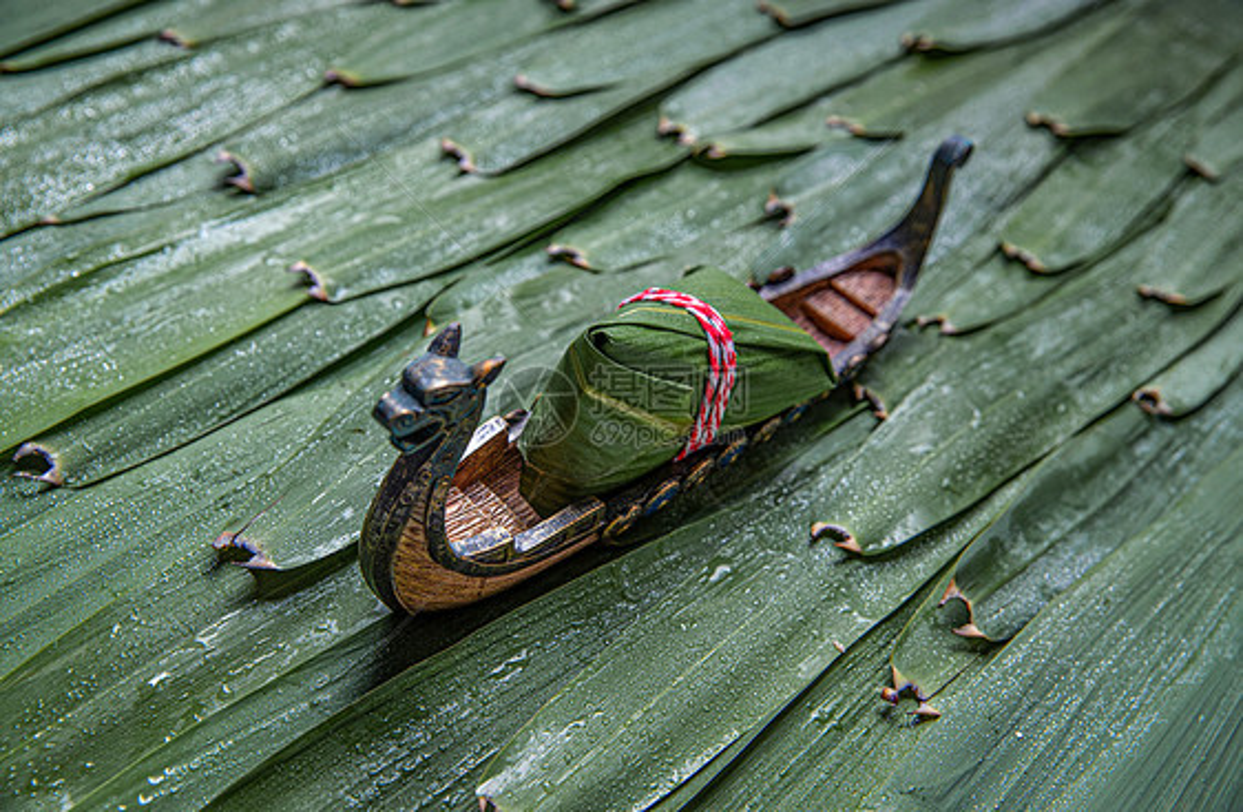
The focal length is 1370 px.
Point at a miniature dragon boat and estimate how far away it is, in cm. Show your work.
Location: (505, 492)
Endpoints: (359, 558), (969, 151)
Apparent size = sqrt((969 - 359)^2 + (558 - 151)^2) = 733 px
Real size ≈ 19.8 cm
Distance = focal length * real size / apparent size = 1370 * 19.8 / 733 = 37.0 cm
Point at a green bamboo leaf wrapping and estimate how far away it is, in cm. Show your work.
Location: (660, 388)
Endpoints: (523, 454), (792, 324)
Apparent size = sqrt((792 - 523)^2 + (454 - 324)^2) = 299 px
Real size ≈ 8.0 cm
Distance = focal length * real size / apparent size = 1370 * 8.0 / 299 = 36.7 cm
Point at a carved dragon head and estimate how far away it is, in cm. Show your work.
Location: (434, 394)
Endpoints: (390, 439), (487, 359)
Apparent size = sqrt((487 - 390)^2 + (439 - 359)^2) = 126 px
Real size ≈ 2.9 cm
Distance = focal length * real size / apparent size = 1370 * 2.9 / 126 = 31.5 cm
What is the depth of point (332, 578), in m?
0.375
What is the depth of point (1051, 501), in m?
0.419
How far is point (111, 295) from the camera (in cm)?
42.5
